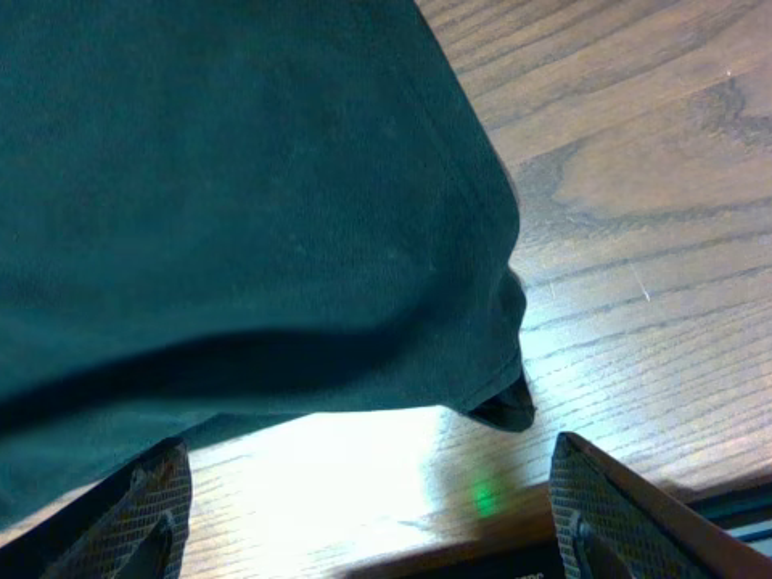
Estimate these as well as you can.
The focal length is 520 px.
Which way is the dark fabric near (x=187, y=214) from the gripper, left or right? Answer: Left, as far as I can tell.
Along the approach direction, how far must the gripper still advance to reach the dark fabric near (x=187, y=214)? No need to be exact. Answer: Looks like 128 mm.
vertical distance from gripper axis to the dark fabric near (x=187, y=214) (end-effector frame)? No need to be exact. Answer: About 11 mm up.
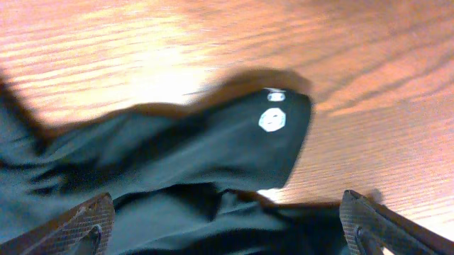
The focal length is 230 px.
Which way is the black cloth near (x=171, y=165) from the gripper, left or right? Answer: Left, as far as I can tell.
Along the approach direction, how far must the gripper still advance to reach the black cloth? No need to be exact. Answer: Looks like 88 mm.
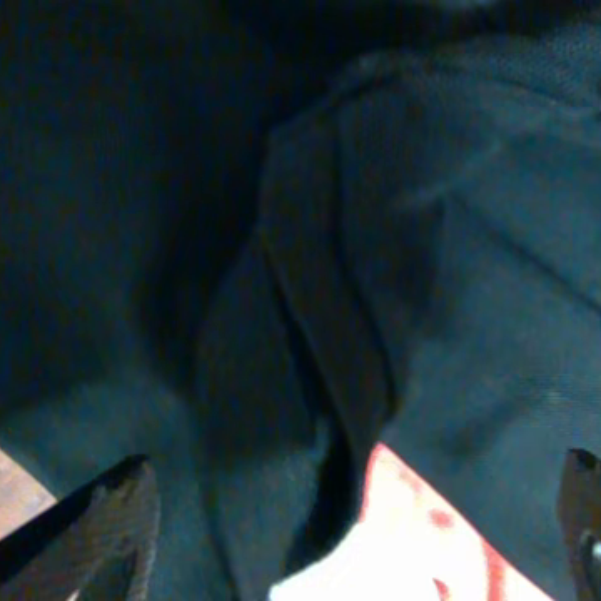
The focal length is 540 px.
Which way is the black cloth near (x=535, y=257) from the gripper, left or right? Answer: Right, as far as I can tell.
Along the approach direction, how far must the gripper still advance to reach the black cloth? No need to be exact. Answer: Looks like 56 mm.
